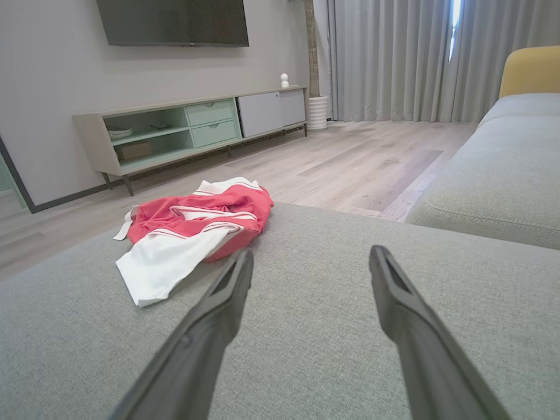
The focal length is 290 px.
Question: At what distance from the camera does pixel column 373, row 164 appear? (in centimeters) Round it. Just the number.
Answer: 198

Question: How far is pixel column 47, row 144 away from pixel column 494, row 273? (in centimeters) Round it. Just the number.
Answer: 232

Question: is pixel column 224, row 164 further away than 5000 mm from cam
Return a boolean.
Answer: False

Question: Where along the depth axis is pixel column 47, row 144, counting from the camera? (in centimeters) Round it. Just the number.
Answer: 186

